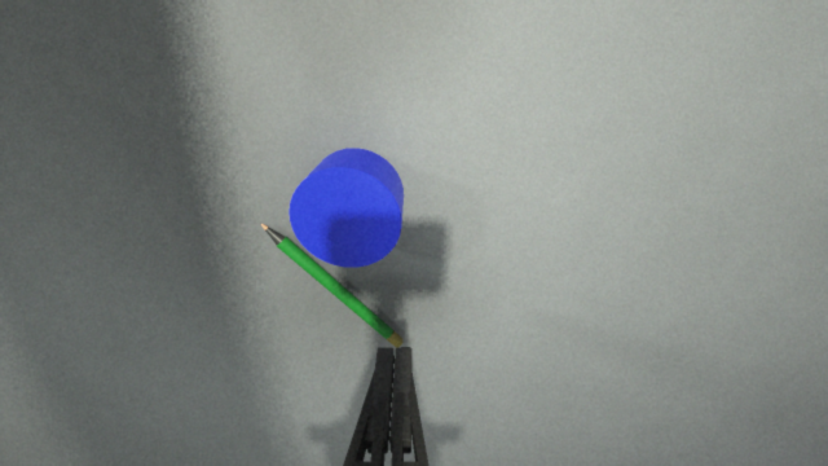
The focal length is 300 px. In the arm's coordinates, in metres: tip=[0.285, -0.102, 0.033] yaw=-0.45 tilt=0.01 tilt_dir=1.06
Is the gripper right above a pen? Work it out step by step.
Pen: at (333, 286)
Going straight down, the gripper lands at: (400, 267)
Gap right in the picture ≈ -0.044 m
Gap up in the picture ≈ -0.009 m
Picture right, in the arm's axes = (cos(yaw), sin(yaw)) = (cos(-0.45), sin(-0.45)) = (0.900, -0.435)
Picture up, in the arm's axes = (-sin(yaw), cos(yaw)) = (0.435, 0.900)
Move = gap right × picture right + gap up × picture up = -0.044 × (0.900, -0.435) + (-0.009) × (0.435, 0.900) = (-0.044, 0.011) m
Target = tip + move = (0.285, -0.102) + (-0.044, 0.011) = (0.241, -0.091) m
Distance to move = √((-0.044)² + 0.011²) = 0.045 m
Lined up (within 0.02 m)? 0.045 ≥ 0.02, so no
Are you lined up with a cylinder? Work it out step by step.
Cylinder: at (349, 209)
Going straight down, the gripper lands at: (400, 267)
Gap right in the picture ≈ -0.020 m
Gap up in the picture ≈ 0.058 m
Picture right, in the arm's axes = (cos(yaw), sin(yaw)) = (cos(-0.45), sin(-0.45)) = (0.900, -0.435)
Picture up, in the arm's axes = (-sin(yaw), cos(yaw)) = (0.435, 0.900)
Move = gap right × picture right + gap up × picture up = -0.020 × (0.900, -0.435) + 0.058 × (0.435, 0.900) = (0.007, 0.061) m
Target = tip + move = (0.285, -0.102) + (0.007, 0.061) = (0.292, -0.041) m
Distance to move = √(0.007² + 0.061²) = 0.061 m
Lined up (within 0.02 m)? 0.061 ≥ 0.02, so no
